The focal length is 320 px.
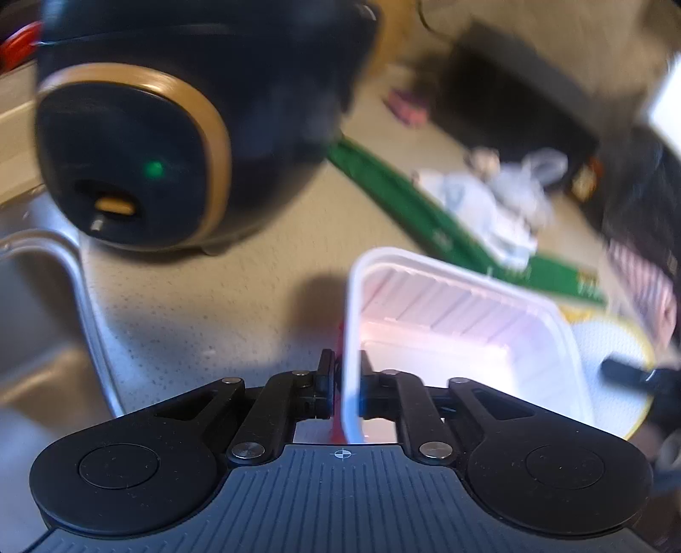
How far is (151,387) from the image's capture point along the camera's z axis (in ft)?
0.47

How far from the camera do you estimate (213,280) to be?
0.644ft

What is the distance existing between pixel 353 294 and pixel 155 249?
0.11m

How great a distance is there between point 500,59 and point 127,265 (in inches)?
21.94

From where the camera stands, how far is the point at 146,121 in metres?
0.09

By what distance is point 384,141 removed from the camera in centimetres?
40.1

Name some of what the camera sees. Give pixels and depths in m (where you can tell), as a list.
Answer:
- white plastic food tray (459, 323): 0.195 m
- steel sink (38, 307)
- speckled counter (192, 307): 0.180 m
- dark rice cooker (170, 127): 0.098 m

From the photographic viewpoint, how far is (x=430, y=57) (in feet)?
1.83

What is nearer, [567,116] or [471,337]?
[471,337]

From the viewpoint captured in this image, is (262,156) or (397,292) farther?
(397,292)

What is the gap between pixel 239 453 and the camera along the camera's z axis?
2.29 inches

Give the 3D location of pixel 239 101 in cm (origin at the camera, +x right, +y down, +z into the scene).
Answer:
(-4.1, -7.2, 10.8)

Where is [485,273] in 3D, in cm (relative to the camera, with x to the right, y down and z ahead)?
(12.0, -0.6, 24.7)

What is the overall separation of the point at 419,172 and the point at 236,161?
0.829 feet

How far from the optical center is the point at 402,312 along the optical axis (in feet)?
0.62

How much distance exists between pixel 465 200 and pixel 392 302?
0.17 metres

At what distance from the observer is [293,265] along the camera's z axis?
22.4 cm

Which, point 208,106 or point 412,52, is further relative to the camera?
point 412,52
